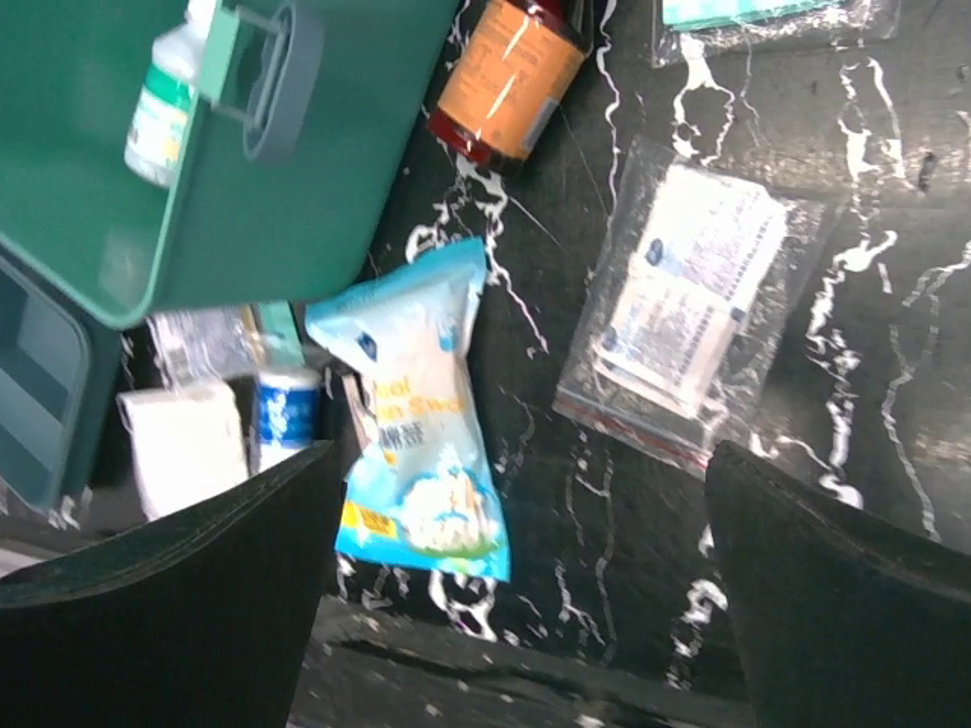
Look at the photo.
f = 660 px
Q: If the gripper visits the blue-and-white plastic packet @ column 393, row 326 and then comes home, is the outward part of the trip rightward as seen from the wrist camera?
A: No.
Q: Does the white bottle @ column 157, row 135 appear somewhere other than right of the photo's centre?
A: Yes.
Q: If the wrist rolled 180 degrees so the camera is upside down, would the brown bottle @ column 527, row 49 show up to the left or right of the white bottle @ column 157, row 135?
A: Left.
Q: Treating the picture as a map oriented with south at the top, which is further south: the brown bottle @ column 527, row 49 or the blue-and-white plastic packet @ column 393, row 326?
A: The brown bottle.
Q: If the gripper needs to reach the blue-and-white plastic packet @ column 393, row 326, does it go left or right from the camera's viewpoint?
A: Left.
